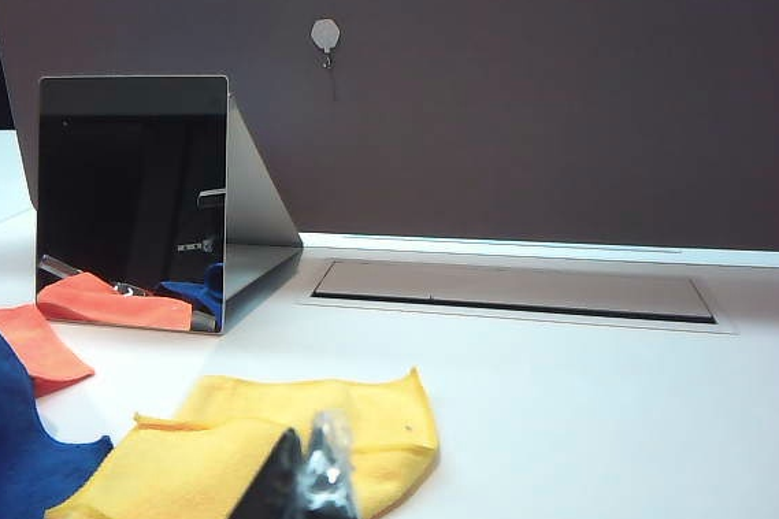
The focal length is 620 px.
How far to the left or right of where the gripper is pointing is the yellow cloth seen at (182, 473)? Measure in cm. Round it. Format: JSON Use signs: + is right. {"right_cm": -10}
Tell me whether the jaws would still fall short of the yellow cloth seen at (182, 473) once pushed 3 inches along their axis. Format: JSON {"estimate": true}
